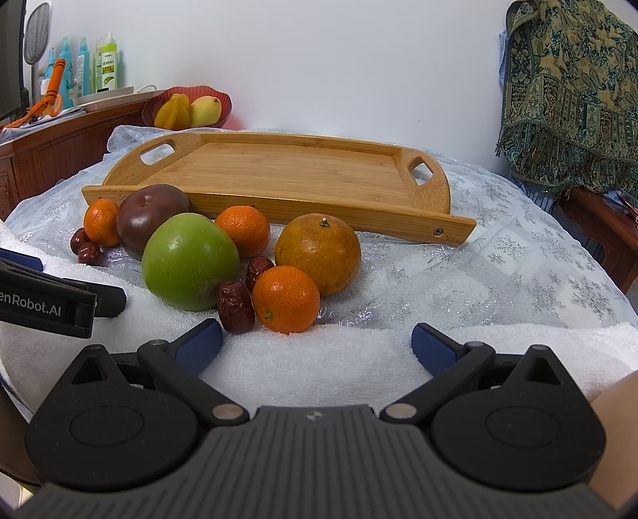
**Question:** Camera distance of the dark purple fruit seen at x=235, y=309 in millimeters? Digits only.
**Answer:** 145

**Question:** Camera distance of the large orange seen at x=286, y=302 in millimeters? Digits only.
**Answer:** 143

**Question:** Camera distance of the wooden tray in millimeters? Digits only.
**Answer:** 315

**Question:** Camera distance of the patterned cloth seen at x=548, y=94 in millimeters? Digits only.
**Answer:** 450

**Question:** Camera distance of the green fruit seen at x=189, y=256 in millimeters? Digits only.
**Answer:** 144

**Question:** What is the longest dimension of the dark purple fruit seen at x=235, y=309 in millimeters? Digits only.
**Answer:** 27

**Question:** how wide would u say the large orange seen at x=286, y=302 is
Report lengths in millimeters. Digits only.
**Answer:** 35

